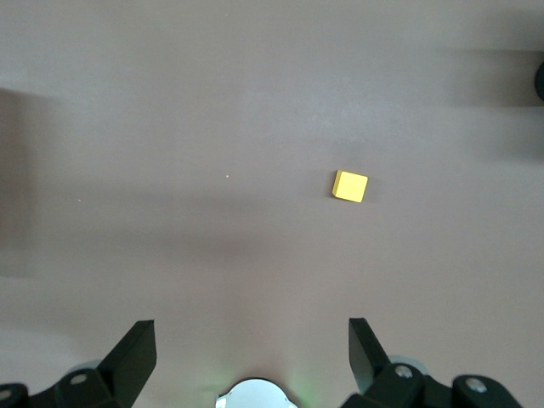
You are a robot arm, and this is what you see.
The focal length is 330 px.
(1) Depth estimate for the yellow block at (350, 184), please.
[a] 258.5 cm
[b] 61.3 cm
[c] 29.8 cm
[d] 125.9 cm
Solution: b
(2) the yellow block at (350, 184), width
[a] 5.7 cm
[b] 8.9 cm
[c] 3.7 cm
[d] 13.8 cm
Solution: a
